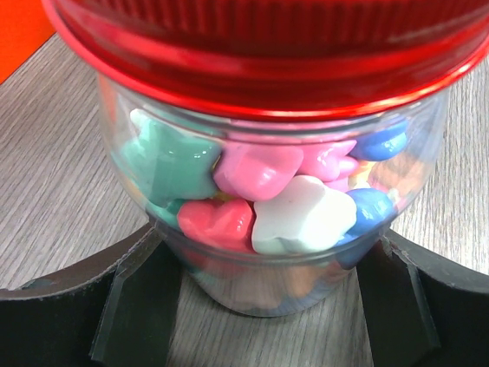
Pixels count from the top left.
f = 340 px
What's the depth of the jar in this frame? Approx. 0.054 m
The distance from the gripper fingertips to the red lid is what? Approx. 0.109 m
